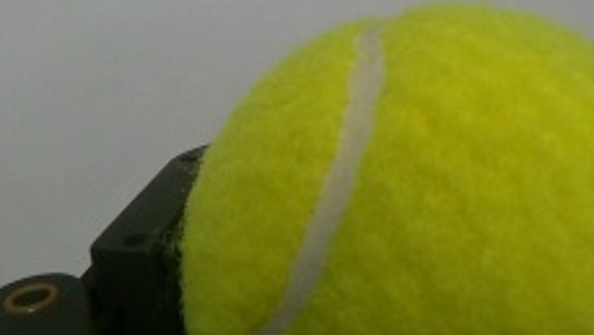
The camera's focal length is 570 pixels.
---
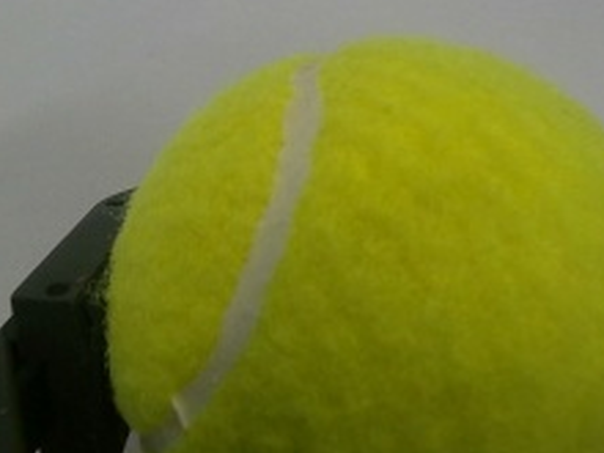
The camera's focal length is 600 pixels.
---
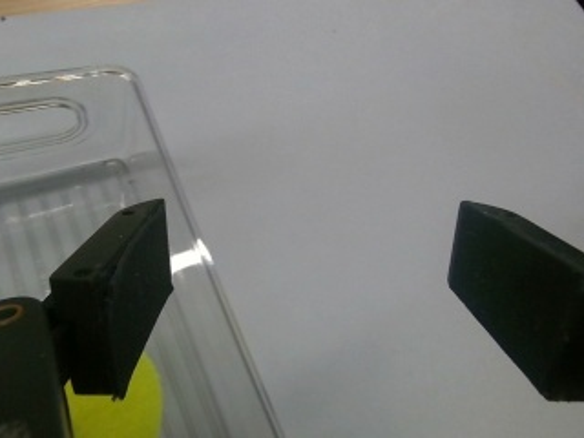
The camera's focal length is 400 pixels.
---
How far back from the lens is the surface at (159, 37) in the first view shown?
Judging by eye, the surface at (159, 37) in the first view shown is 10.0 inches from the camera.
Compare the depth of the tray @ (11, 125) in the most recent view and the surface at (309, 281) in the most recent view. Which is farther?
Of the tray @ (11, 125) in the most recent view and the surface at (309, 281) in the most recent view, the camera is farther from the surface at (309, 281) in the most recent view.
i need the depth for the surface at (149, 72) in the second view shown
The depth of the surface at (149, 72) in the second view shown is 5.7 inches.
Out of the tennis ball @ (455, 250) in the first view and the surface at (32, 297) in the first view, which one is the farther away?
Out of the tennis ball @ (455, 250) in the first view and the surface at (32, 297) in the first view, the one further from the camera is the surface at (32, 297) in the first view.
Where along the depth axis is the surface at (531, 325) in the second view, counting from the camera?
From where the picture was taken, the surface at (531, 325) in the second view is about 1.9 inches away.
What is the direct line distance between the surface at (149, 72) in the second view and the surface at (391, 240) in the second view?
The actual distance between the surface at (149, 72) in the second view and the surface at (391, 240) in the second view is close to 4.5 inches.
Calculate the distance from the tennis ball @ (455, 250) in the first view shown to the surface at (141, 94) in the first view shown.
The distance separating the tennis ball @ (455, 250) in the first view shown and the surface at (141, 94) in the first view shown is roughly 8.5 inches.
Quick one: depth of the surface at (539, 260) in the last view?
The camera is separated from the surface at (539, 260) in the last view by 3.1 inches.
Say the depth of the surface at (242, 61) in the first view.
Looking through the camera, the surface at (242, 61) in the first view is about 10.1 inches away.
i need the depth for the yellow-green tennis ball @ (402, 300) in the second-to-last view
Measured from the camera, the yellow-green tennis ball @ (402, 300) in the second-to-last view is 1.9 inches away.
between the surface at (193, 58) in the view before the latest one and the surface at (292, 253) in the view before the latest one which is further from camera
Between the surface at (193, 58) in the view before the latest one and the surface at (292, 253) in the view before the latest one, the greater distance from the camera belongs to the surface at (193, 58) in the view before the latest one.
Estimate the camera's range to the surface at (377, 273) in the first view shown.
Along the camera's viewing axis, the surface at (377, 273) in the first view shown is 1.9 inches out.
